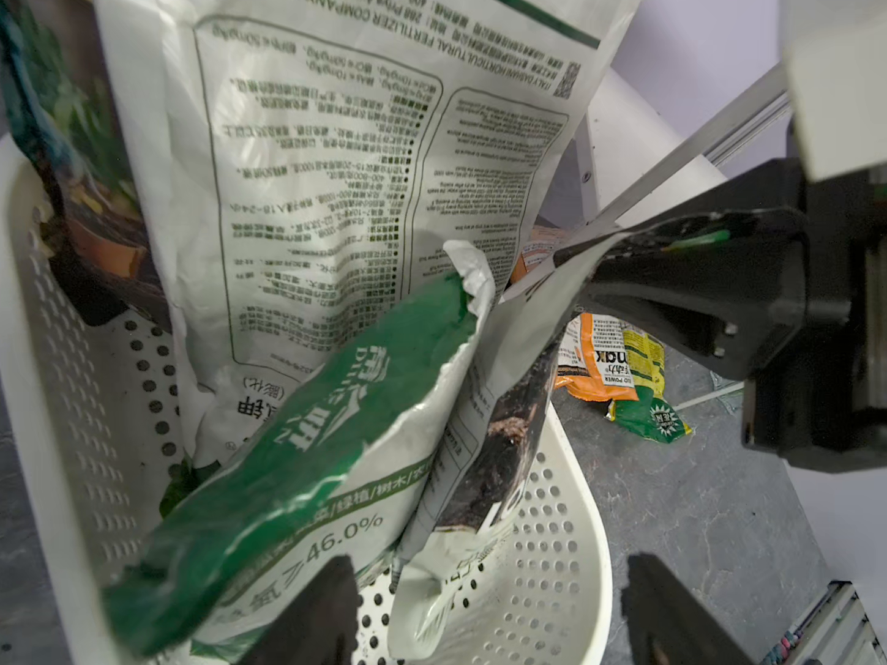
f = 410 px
How much left-right adjustment before the fingers are lined up with the white bag at pixel <340, 172>?

5.1 centimeters to the left.

How far ahead of the fingertips, along the gripper's axis, is the white bag at pixel <340, 172>?

Approximately 9.2 centimeters.

